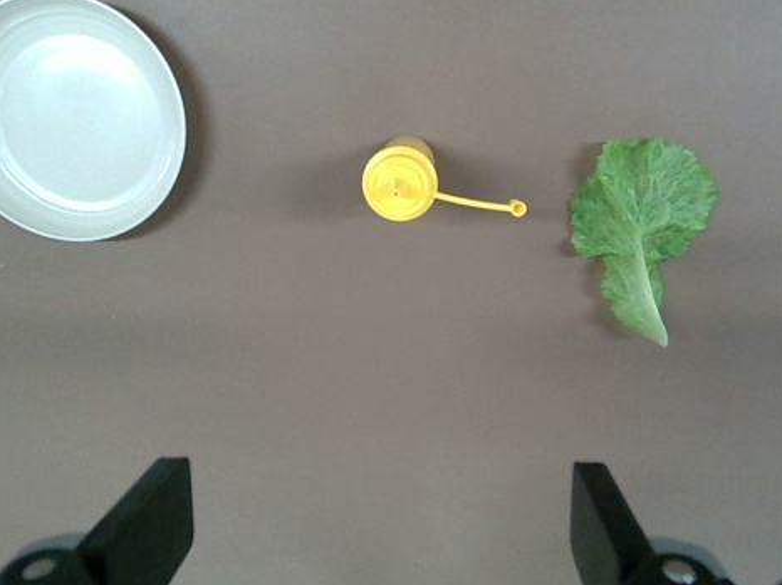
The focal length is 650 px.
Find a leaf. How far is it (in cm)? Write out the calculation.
Position in the image: (648, 196)
Edges: (609, 301), (665, 141)
Size in the image = √((665 - 609)² + (301 - 141)²) = 170 px
Actual size ≈ 14.0 cm
Distance = focal length × actual size / size in the image = 650 × 14.0 / 170 = 53.5 cm
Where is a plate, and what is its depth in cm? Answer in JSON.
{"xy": [62, 104], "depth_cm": 53.3}
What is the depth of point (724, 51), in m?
0.52
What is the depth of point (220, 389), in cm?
59.9
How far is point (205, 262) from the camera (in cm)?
57.0
